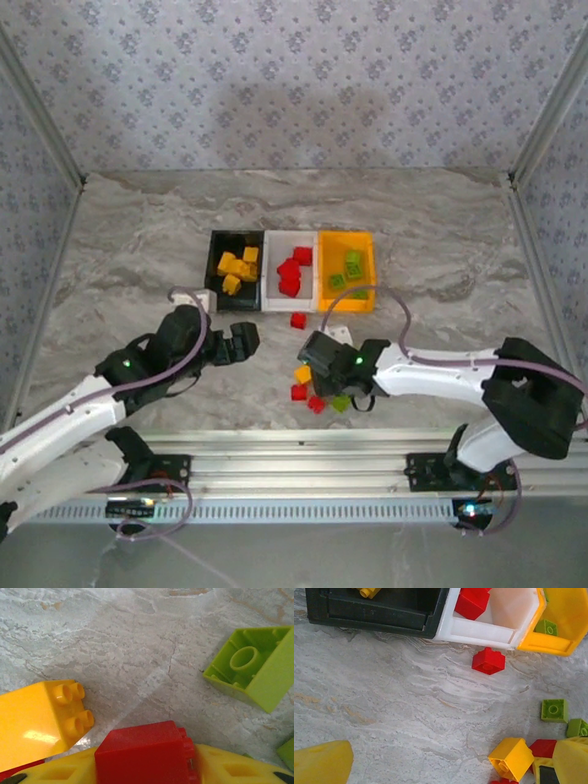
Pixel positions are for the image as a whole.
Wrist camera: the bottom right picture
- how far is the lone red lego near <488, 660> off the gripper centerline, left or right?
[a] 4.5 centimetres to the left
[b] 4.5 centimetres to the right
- b
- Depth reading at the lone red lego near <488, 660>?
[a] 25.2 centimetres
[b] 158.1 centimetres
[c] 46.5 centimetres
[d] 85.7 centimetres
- a
